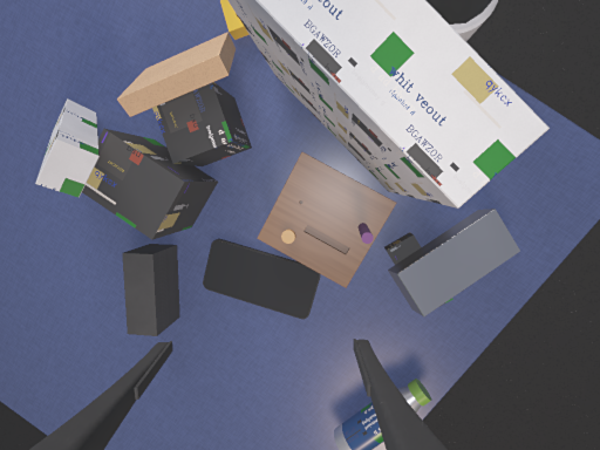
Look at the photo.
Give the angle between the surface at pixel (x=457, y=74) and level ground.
0°

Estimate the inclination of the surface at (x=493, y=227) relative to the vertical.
76°

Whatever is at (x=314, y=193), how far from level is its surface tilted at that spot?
0°

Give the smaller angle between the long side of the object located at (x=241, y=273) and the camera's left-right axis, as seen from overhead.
15°

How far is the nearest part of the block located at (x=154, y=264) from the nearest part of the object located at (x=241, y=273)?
39 millimetres

